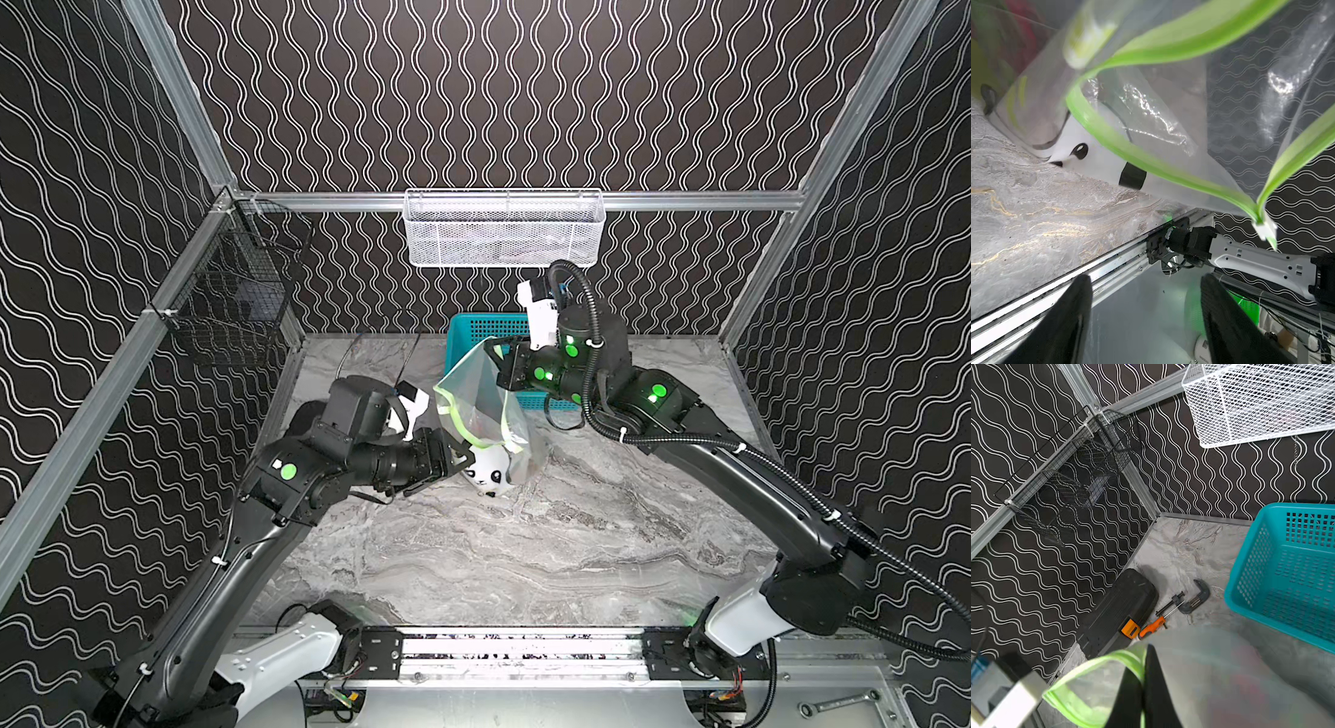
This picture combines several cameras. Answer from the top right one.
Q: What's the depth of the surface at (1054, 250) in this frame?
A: 14.2 in.
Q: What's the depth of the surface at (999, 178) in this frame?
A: 11.5 in.
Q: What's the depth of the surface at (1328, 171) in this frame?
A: 23.4 in.
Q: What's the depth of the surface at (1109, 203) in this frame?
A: 17.3 in.
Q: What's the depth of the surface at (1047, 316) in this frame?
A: 2.8 in.
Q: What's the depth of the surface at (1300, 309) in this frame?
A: 21.7 in.
